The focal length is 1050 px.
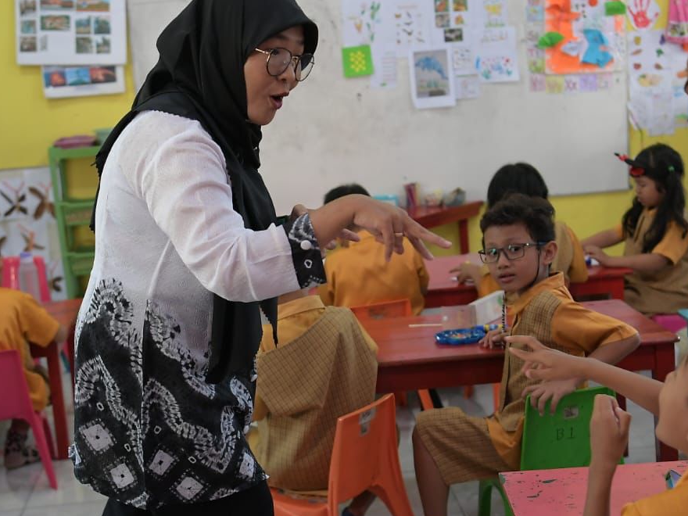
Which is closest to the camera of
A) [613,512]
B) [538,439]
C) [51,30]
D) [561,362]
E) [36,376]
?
[613,512]

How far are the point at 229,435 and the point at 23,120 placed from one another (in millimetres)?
4505

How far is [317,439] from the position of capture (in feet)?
9.33

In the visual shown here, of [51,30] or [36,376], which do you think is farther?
[51,30]

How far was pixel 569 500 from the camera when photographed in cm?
195

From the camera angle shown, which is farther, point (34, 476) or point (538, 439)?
point (34, 476)

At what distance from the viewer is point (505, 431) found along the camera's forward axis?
116 inches

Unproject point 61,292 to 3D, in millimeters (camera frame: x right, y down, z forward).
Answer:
(-1630, 200, 6089)

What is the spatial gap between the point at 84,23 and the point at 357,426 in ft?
12.4

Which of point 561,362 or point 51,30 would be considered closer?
point 561,362

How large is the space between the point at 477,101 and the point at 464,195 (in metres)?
0.55

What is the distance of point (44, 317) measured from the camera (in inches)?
158

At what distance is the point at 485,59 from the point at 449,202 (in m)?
0.85

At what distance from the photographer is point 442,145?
20.0ft

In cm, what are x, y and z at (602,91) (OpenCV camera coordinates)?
(151, -97, 615)

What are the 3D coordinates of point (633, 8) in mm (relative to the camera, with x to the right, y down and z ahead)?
(1682, -1446, 6096)

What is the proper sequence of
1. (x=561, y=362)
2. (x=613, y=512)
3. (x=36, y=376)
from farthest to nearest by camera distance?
(x=36, y=376) → (x=561, y=362) → (x=613, y=512)

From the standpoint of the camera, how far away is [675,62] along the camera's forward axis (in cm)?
616

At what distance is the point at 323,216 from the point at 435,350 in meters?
1.68

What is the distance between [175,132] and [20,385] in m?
2.50

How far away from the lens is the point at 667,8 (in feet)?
20.1

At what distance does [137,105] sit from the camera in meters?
1.77

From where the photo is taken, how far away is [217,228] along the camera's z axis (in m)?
1.53
